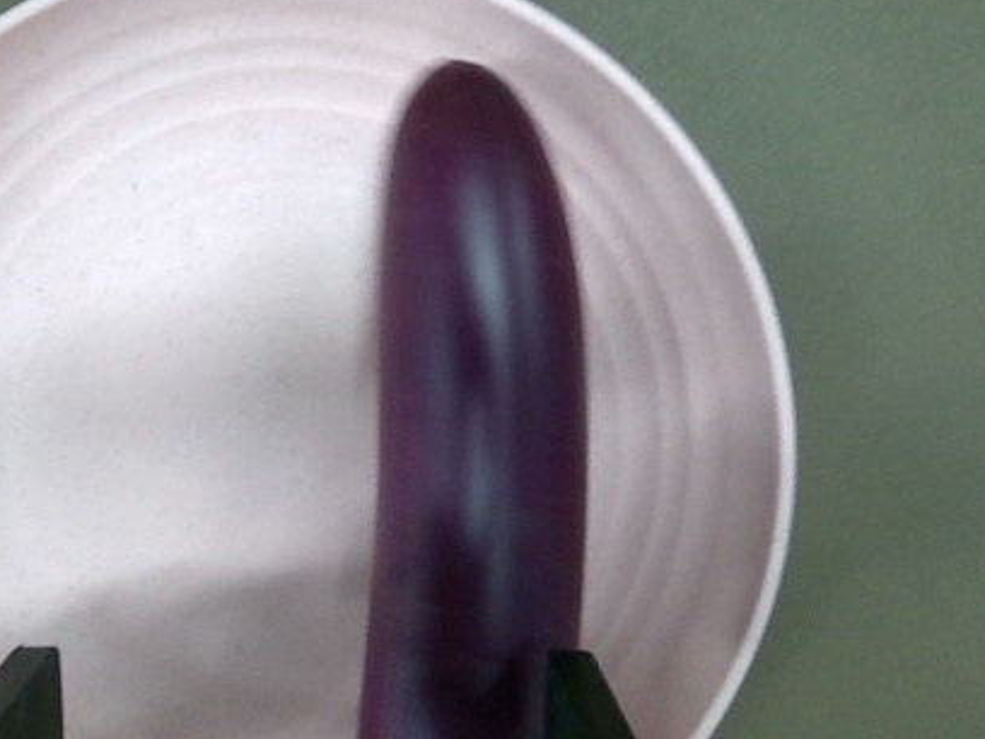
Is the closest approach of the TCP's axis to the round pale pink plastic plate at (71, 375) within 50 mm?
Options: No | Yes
No
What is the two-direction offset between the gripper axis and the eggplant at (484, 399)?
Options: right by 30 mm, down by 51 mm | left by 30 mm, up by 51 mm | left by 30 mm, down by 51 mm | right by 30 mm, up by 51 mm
right by 30 mm, up by 51 mm
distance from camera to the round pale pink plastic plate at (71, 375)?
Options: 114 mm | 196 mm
196 mm
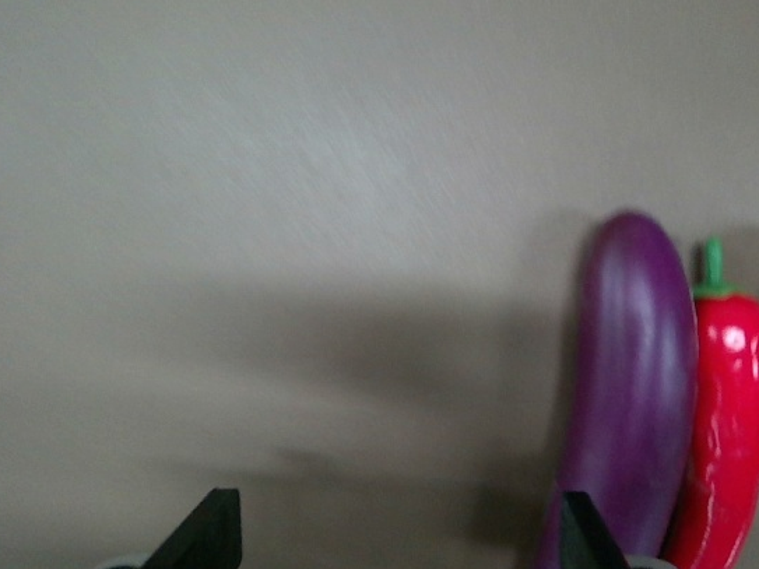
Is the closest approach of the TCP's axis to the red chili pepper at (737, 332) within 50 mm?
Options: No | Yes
No
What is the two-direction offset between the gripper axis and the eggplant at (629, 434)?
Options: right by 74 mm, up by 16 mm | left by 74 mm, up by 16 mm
right by 74 mm, up by 16 mm
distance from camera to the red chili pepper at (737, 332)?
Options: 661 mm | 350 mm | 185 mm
185 mm
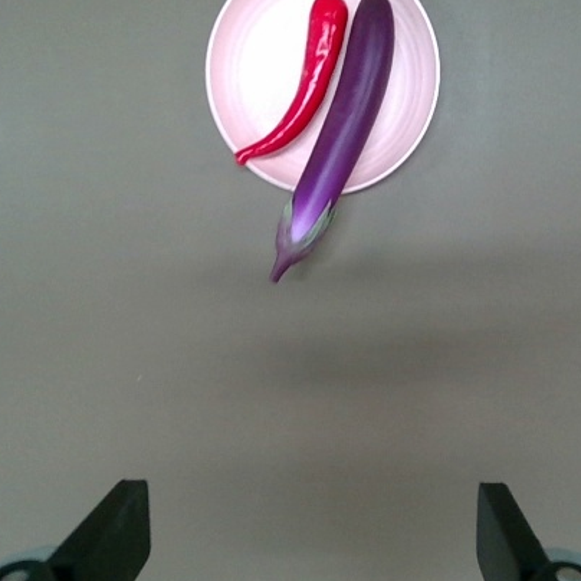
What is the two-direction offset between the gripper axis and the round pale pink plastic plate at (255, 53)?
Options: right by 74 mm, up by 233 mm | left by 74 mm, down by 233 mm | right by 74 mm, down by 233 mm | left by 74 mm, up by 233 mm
left by 74 mm, up by 233 mm
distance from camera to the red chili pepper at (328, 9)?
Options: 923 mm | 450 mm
450 mm
